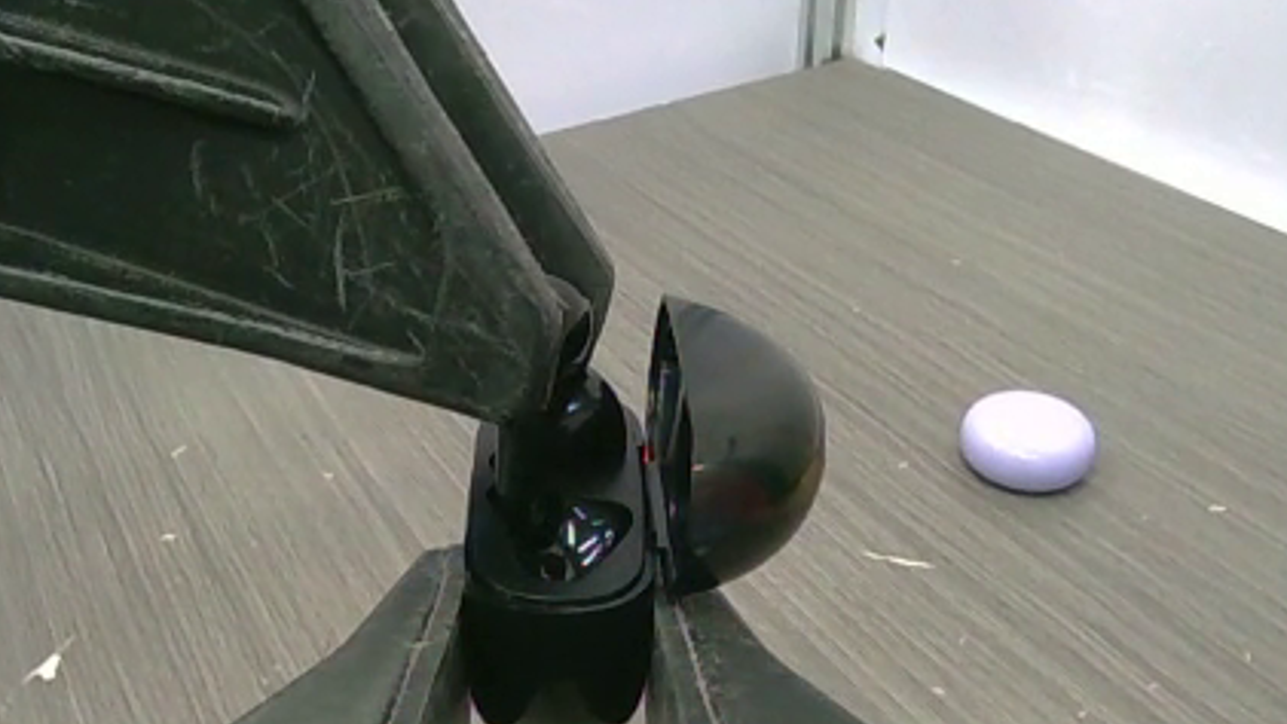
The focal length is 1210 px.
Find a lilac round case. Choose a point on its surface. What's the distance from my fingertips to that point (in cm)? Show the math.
Where the fingertips would meet: pixel (559, 579), depth ≈ 14.9 cm
Lilac round case: pixel (1025, 438), depth ≈ 44.4 cm
Ahead = object depth − fingertip depth = 44.4 − 14.9 = 29.5 cm
Right of the fingertips ≈ 16.8 cm
Down from the fingertips ≈ -1.7 cm
Total distance = √(ahead² + right² + down²) = √(29.5² + 16.8² + (-1.7)²) = 34.0 cm
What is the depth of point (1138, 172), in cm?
67.3
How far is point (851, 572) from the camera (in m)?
0.418
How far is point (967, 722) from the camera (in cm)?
36.2
